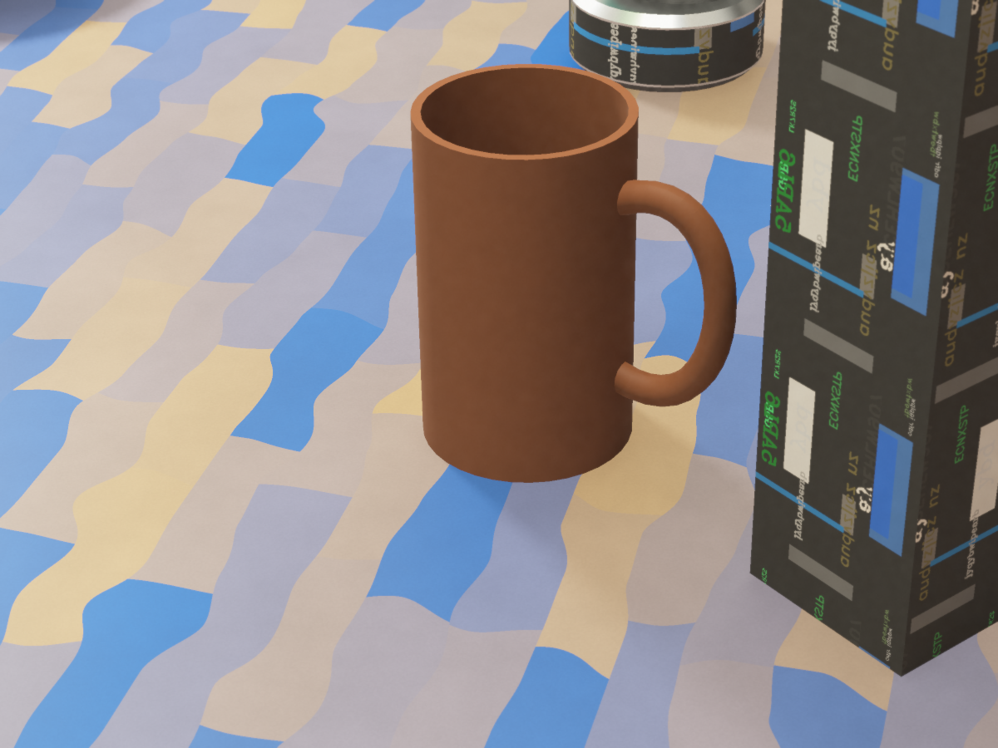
<question>Which is farther away in this picture, the surface at x=521, y=188 or the surface at x=773, y=127?</question>
<answer>The farther one is the surface at x=773, y=127.</answer>
<question>Which is farther away in this picture, the surface at x=407, y=209 or the mug seen at x=543, y=272?</question>
<answer>The farther one is the surface at x=407, y=209.</answer>
<question>Which is farther away in this picture, the surface at x=671, y=19 or the surface at x=214, y=548?</question>
<answer>The farther one is the surface at x=671, y=19.</answer>
<question>Range to the surface at x=511, y=378 in millimetres? A rough figure will do.</question>
<answer>The depth is 652 millimeters.</answer>
<question>How far away does the surface at x=940, y=576 sit from the point where this was shot in millimetres? A rough figure will do.</question>
<answer>It's about 579 millimeters away.</answer>
<question>How far would I have to move to get from the mug seen at x=543, y=272 to the surface at x=773, y=127 in a straight line in millimetres? A rough figure will do.</question>
<answer>About 283 millimeters apart.</answer>
